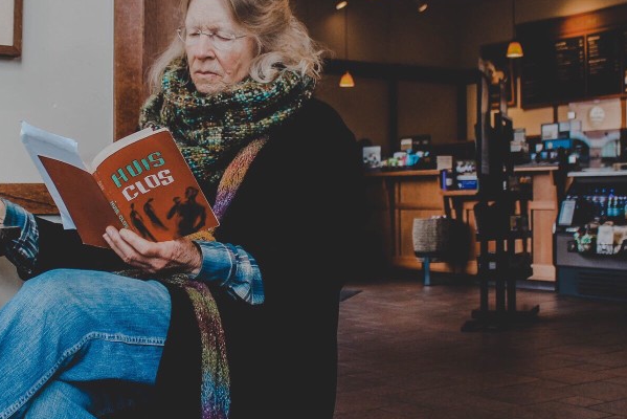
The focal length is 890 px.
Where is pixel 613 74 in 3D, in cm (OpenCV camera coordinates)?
(321, -144, 976)

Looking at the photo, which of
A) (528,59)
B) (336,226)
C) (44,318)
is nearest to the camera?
(44,318)

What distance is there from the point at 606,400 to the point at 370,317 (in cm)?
239

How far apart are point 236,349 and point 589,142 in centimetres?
917

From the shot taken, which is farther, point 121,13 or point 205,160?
point 121,13

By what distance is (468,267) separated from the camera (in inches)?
310

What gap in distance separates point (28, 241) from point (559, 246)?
18.8 ft

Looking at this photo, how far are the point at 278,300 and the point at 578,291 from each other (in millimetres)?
5691

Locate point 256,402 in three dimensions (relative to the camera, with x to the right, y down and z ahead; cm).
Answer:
(-10, 33, 152)

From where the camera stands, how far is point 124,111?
2.35m

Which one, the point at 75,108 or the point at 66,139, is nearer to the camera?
the point at 66,139

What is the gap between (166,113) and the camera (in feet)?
6.37

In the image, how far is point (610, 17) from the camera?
9734 mm

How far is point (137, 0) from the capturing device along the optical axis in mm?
2369

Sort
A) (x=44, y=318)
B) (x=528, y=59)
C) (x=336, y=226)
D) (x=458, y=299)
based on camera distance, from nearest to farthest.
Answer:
(x=44, y=318) → (x=336, y=226) → (x=458, y=299) → (x=528, y=59)

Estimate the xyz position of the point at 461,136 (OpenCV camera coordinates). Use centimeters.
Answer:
(198, -98, 1213)

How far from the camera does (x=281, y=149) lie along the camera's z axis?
1.71 meters

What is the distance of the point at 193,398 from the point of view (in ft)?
4.77

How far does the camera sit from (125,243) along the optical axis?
1.50 meters

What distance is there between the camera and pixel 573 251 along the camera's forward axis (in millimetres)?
6805

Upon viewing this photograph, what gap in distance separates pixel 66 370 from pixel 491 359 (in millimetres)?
3254

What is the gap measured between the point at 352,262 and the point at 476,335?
3.62 meters

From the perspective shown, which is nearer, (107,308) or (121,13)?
(107,308)
